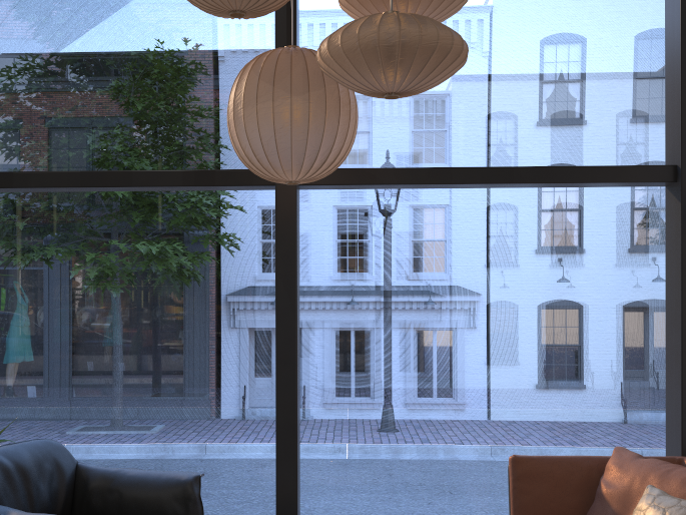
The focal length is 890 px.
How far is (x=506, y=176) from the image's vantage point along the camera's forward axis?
412 centimetres

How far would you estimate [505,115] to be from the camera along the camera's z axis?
14.0 ft

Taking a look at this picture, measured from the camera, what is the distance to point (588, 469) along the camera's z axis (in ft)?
12.7

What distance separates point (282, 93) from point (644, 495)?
202 cm

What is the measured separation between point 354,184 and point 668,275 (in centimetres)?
152

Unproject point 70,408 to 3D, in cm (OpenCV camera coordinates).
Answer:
(-132, 73, 422)

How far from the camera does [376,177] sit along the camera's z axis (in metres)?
4.12

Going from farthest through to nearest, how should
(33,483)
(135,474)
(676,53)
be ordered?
(676,53) > (135,474) > (33,483)

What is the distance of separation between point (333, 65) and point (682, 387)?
7.61 ft

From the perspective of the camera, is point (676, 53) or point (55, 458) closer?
point (55, 458)

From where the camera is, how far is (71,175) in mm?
4132

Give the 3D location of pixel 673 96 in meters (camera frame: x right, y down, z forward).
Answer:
(1.50, -0.73, 4.17)

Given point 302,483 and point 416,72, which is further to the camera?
point 302,483

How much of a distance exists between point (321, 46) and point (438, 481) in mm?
2305

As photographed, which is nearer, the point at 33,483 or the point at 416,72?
the point at 416,72

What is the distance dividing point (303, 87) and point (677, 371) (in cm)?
224

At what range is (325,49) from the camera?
269 centimetres

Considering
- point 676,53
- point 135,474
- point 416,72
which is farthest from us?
point 676,53

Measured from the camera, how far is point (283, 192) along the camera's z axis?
407 cm

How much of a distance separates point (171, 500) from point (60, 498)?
50 centimetres

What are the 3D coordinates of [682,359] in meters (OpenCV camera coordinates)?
(1.51, 0.46, 4.02)

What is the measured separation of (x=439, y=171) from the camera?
13.5 ft

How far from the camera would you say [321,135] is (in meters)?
3.01
